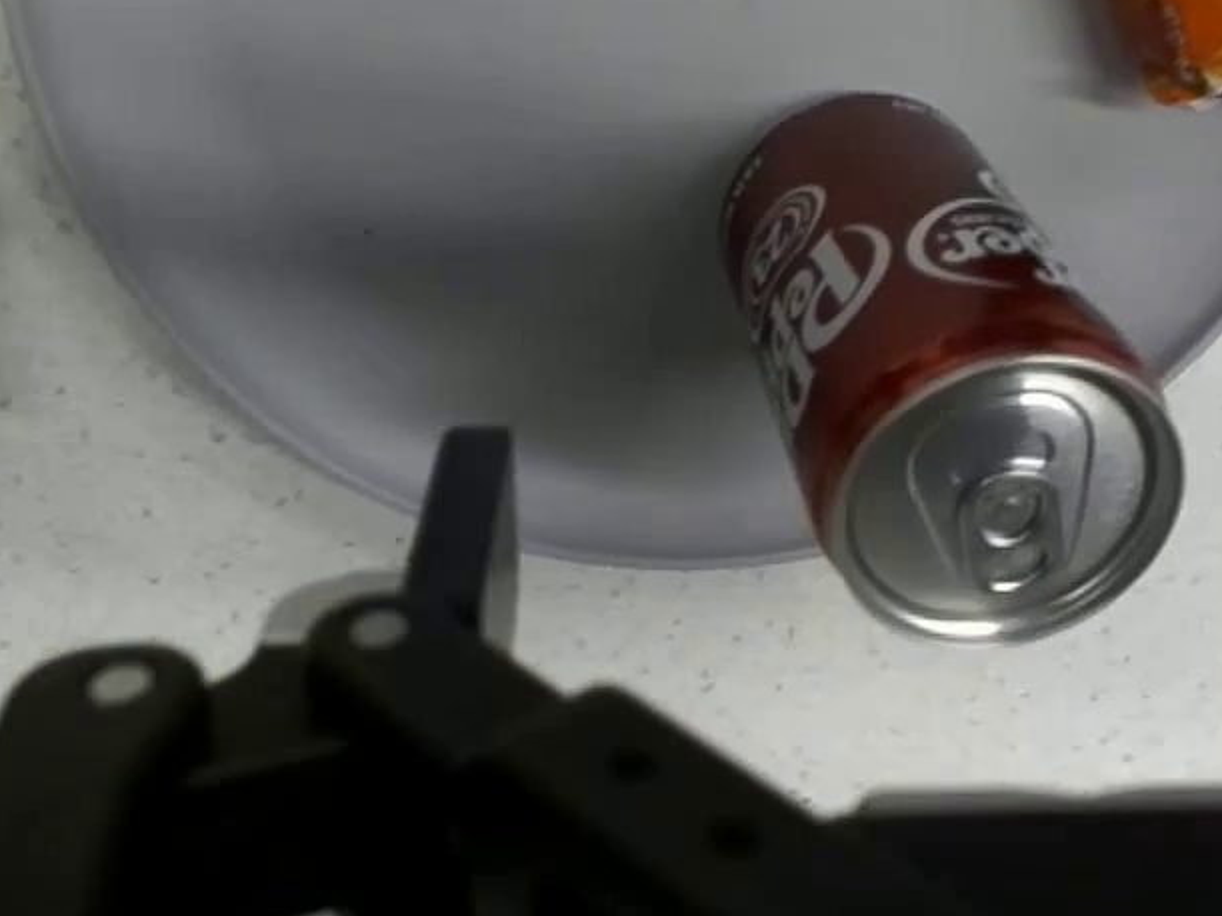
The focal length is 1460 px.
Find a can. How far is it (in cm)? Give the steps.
Position in the image: (963, 393)
Edge pixels: (797, 473), (1065, 268)
Span in the image = sqrt((1065 - 797)**2 + (473 - 268)**2) = 337 px
Actual span ~ 5.3 cm
Distance from the camera = focal length * actual span / span in the image = 1460 * 5.3 / 337 = 23.0 cm
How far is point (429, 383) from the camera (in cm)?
31.8
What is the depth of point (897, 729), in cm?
38.0
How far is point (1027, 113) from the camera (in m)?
0.302
